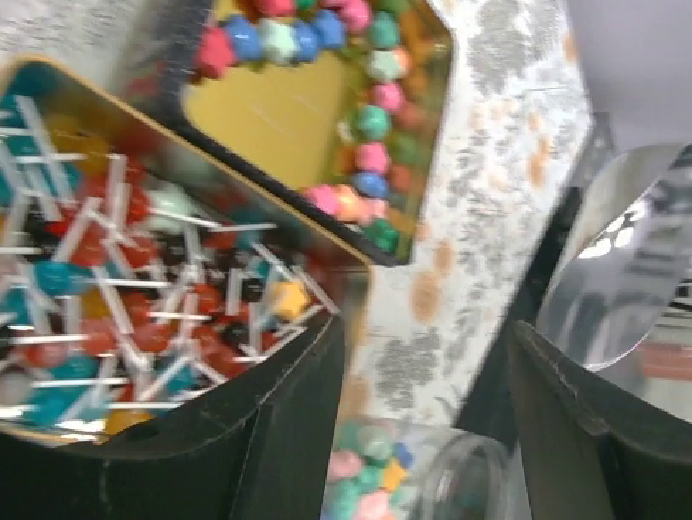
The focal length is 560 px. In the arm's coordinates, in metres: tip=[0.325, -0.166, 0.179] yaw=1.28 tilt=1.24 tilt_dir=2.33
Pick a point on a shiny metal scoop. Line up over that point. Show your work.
Shiny metal scoop: at (614, 288)
Spot straight below the gripper: (142, 323)
Offset right in the image ≈ 0.055 m
Offset up in the image ≈ 0.013 m
Image right, in the arm's axes = (cos(yaw), sin(yaw)) = (cos(1.28), sin(1.28)) = (0.287, 0.958)
Image up, in the arm's axes = (-sin(yaw), cos(yaw)) = (-0.958, 0.287)
Move = offset right × image right + offset up × image up = 0.055 × (0.287, 0.958) + 0.013 × (-0.958, 0.287) = (0.003, 0.056) m
Goal = tip + move = (0.325, -0.166) + (0.003, 0.056) = (0.328, -0.110) m
Length of the move = √(0.003² + 0.056²) = 0.056 m
Lined up before the move (within 0.02 m)? 0.056 ≥ 0.02, so no
